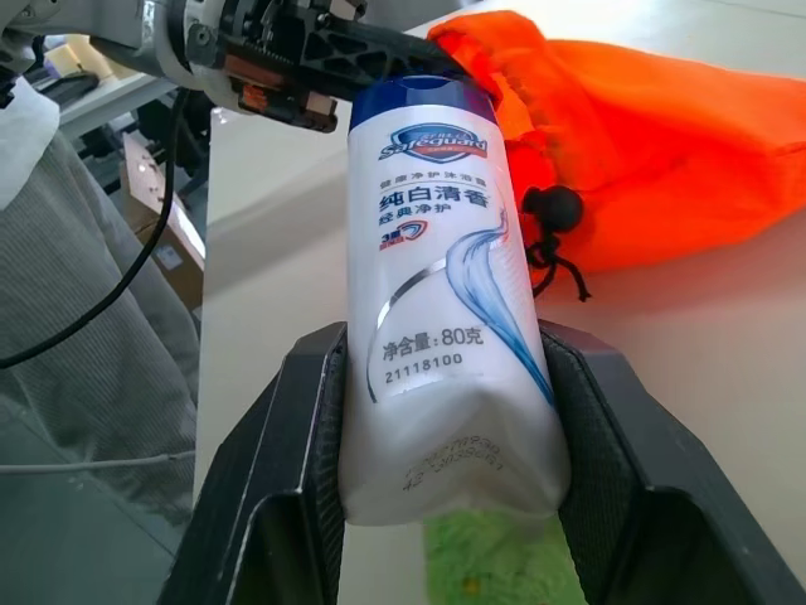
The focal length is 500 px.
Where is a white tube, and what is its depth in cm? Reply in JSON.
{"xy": [441, 304], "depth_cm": 7.6}
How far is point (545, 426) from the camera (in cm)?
7.0
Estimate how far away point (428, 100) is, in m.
0.114
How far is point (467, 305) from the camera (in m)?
0.076
